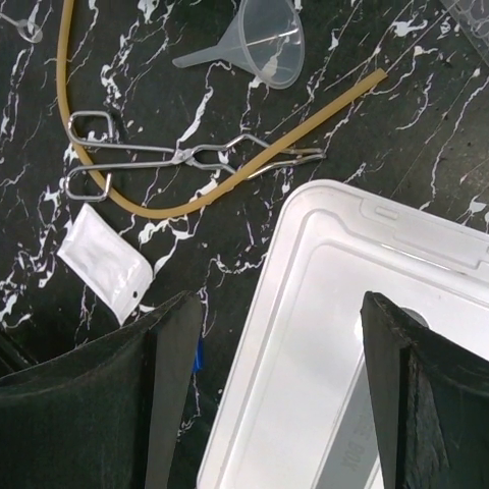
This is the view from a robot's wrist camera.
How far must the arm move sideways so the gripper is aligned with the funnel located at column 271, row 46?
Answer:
1.1 centimeters left
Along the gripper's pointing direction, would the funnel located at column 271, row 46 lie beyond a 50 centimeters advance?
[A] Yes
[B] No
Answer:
B
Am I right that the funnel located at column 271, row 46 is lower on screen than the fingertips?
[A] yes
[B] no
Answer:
B
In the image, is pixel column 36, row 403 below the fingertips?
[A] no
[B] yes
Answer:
B
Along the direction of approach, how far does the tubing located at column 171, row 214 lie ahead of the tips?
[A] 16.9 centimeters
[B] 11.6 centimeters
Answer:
A
